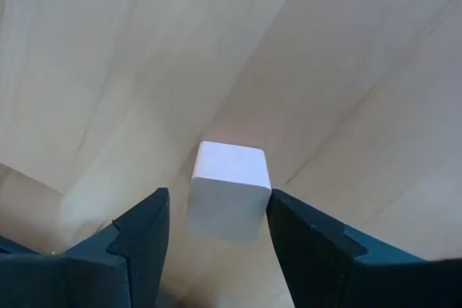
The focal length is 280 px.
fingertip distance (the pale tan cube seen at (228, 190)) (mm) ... 14
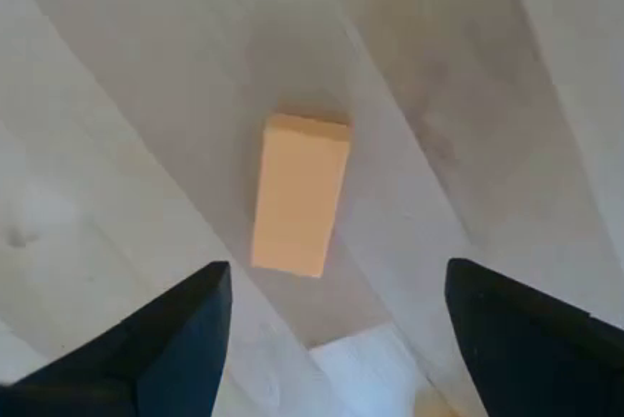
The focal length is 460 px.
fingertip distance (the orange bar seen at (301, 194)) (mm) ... 64
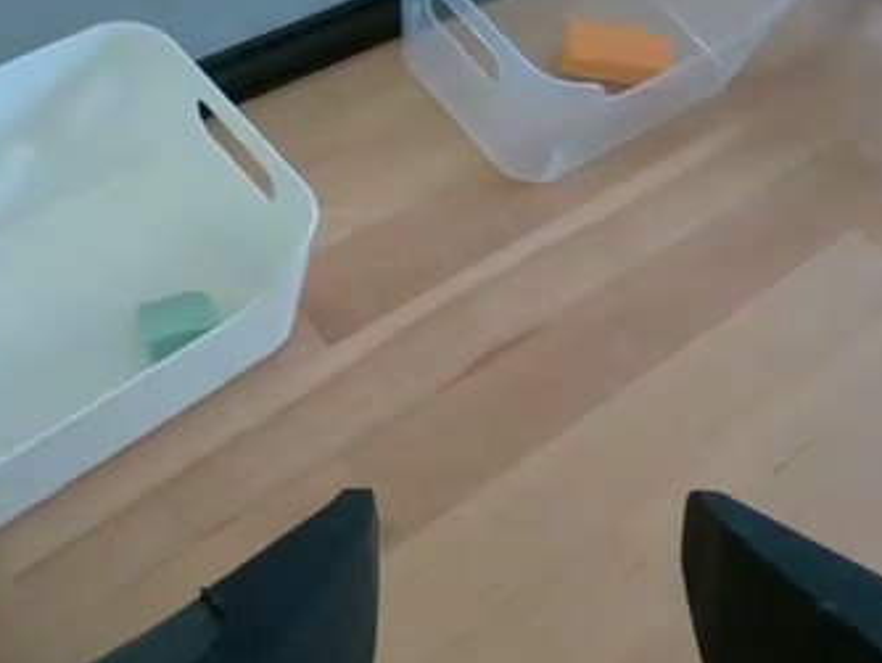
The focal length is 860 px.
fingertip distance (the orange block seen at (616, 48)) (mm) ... 443
